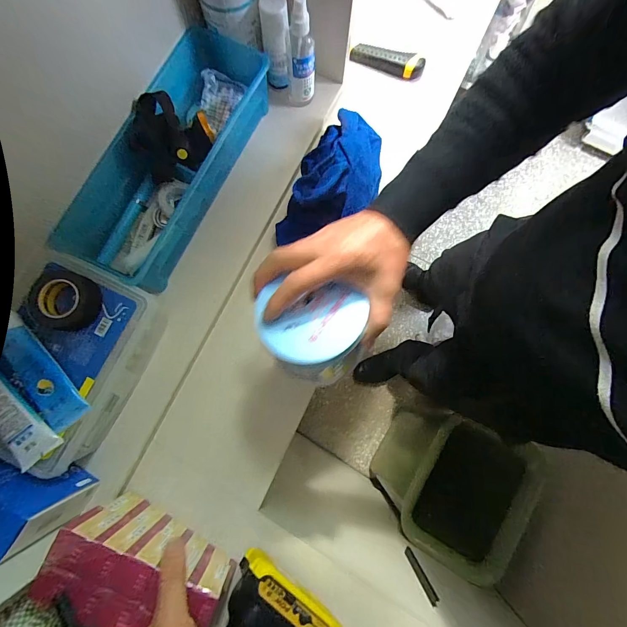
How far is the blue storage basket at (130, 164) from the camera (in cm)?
44.0
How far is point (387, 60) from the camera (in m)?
0.520
